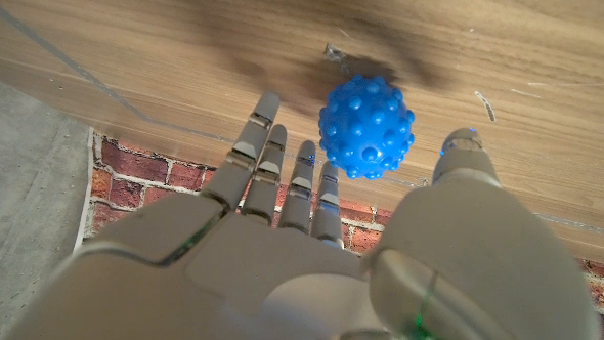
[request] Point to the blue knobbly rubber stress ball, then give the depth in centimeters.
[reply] <367, 125>, 12 cm
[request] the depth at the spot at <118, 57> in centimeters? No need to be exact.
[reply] It's 21 cm away.
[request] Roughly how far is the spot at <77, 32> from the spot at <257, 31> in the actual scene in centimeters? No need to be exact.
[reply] 16 cm or so.
